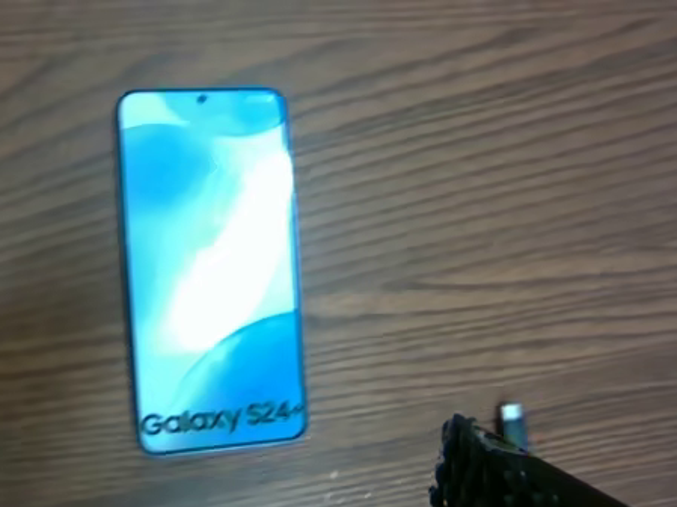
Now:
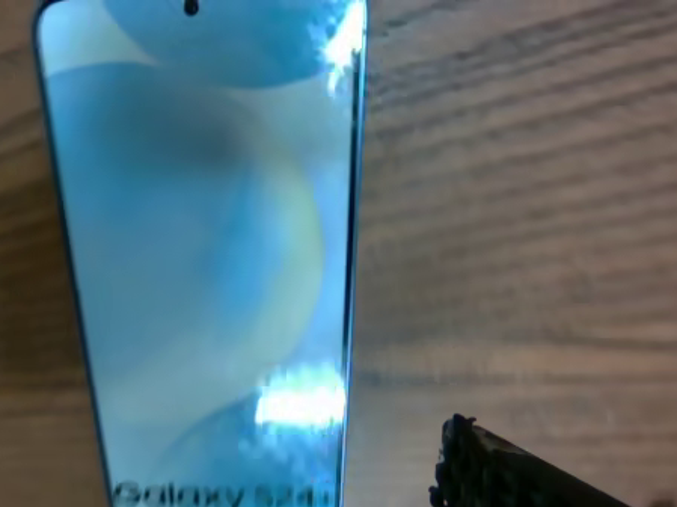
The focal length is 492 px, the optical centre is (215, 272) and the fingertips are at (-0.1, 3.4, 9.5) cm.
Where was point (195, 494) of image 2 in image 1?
[203, 418]
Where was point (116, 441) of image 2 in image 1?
[146, 377]
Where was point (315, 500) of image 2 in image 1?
[290, 410]
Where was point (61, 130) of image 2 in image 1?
[128, 160]
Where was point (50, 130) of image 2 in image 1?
[121, 160]
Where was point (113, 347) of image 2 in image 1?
[149, 306]
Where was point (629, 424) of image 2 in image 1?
[468, 341]
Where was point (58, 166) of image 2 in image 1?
[123, 182]
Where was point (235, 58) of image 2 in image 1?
[225, 123]
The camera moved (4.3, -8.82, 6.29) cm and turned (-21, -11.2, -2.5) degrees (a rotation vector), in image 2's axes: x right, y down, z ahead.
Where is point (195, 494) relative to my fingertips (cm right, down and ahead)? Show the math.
Match in image 1: (203, 418)
Lens distortion: small
Without the rotation = (203, 418) rotated by (21, 11.2, 2.5) degrees = (297, 235)
Disparity in y = 235 - 494 = -259 px
Pixels from centre = 235 - 272 = -37 px
Depth = (focal length * move down - pixels from centre * move ahead) / disparity = (492 * (-8.82) - (-37) * 6.29) / (-259) = (-4339.44 - (-232.73)) / (-259) = -4106.71 / (-259) = 15.9 cm
Right of the camera = (x - centre x) * depth / focal length = (195 - 215) * 15.9 / 492 = -0.6 cm
Down from the camera = (y - centre y) * depth / focal length = (494 - 272) * 15.9 / 492 = 7.2 cm
Offset = (right, down, depth) - fingertips = (-0.6, 7.2, 15.9) - (-0.1, 3.4, 9.5) = (-0.5, 3.8, 6.4) cm
Between the fingers? no
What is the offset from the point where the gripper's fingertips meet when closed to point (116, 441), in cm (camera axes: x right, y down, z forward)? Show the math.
Match in image 1: (146, 377)
Lens distortion: small
Without the rotation = (146, 377) rotated by (21, 11.2, 2.5) degrees = (243, 193)
Disparity in y = 193 - 441 = -248 px
Pixels from centre = 193 - 272 = -79 px
Depth = (focal length * move down - pixels from centre * move ahead) / disparity = (492 * (-8.82) - (-79) * 6.29) / (-248) = (-4339.44 - (-496.91)) / (-248) = -3842.53 / (-248) = 15.5 cm
Right of the camera = (x - centre x) * depth / focal length = (116 - 215) * 15.5 / 492 = -3.1 cm
Down from the camera = (y - centre y) * depth / focal length = (441 - 272) * 15.5 / 492 = 5.3 cm
Offset = (right, down, depth) - fingertips = (-3.1, 5.3, 15.5) - (-0.1, 3.4, 9.5) = (-3.0, 1.9, 6.0) cm
Between the fingers? no
